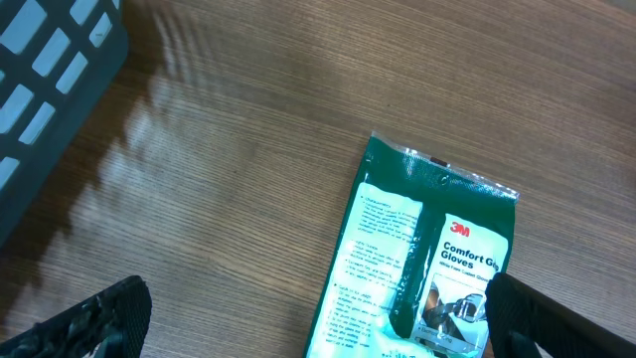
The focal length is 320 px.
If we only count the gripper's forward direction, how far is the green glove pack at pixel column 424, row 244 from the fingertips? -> 12.4 cm
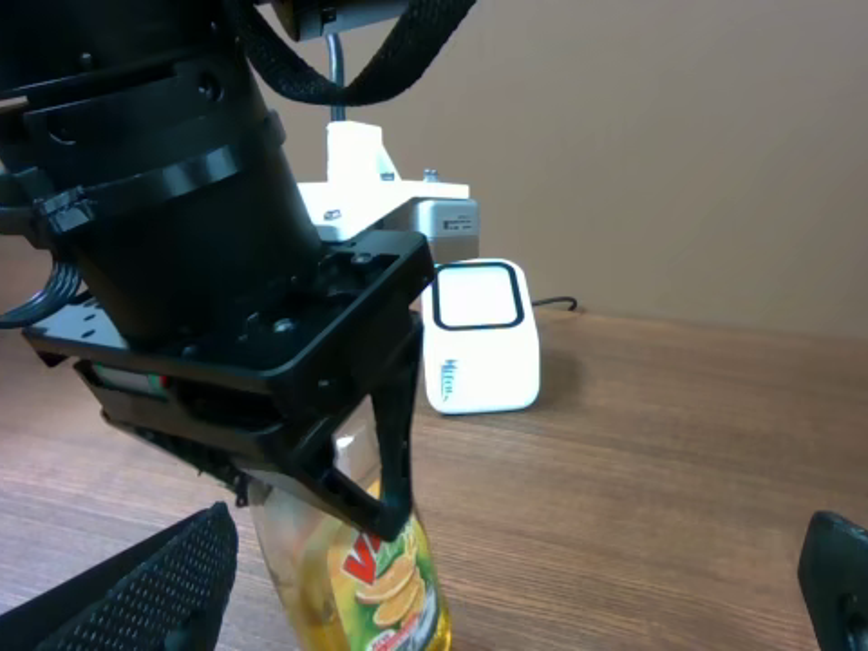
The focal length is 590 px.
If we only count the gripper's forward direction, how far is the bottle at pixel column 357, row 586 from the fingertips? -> 7.9 cm
